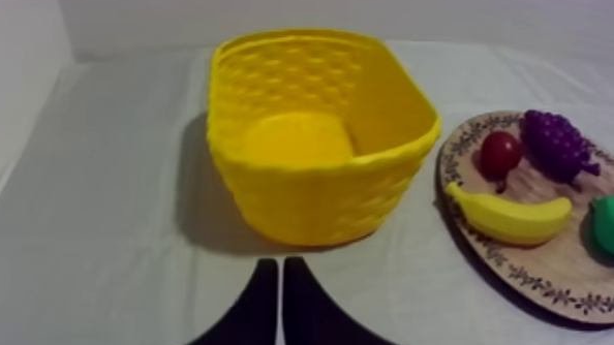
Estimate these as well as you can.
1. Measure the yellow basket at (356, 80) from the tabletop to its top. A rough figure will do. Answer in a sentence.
In this pose, the height of the yellow basket at (356, 80) is 4in.
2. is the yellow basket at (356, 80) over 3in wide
Yes.
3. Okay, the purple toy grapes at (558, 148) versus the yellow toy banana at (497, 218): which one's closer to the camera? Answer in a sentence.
In this photo, of the purple toy grapes at (558, 148) and the yellow toy banana at (497, 218), the one closer to the camera is the yellow toy banana.
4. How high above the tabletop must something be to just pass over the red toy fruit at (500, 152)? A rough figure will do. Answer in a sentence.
The top of the red toy fruit at (500, 152) is 2in above the tabletop.
